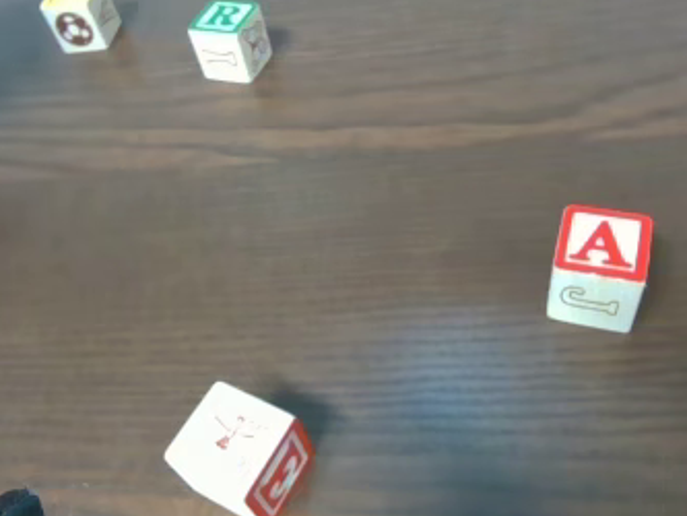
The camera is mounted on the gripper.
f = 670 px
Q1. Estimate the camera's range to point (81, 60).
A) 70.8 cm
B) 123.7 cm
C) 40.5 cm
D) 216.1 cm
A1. C) 40.5 cm

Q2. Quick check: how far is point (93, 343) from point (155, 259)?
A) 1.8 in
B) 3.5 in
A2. A) 1.8 in

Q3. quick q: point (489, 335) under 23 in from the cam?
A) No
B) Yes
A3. B) Yes

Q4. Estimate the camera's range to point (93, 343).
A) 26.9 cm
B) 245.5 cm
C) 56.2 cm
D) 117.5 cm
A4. A) 26.9 cm

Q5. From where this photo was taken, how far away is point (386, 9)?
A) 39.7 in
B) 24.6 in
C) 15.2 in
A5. C) 15.2 in

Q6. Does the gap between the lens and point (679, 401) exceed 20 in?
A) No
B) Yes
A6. A) No

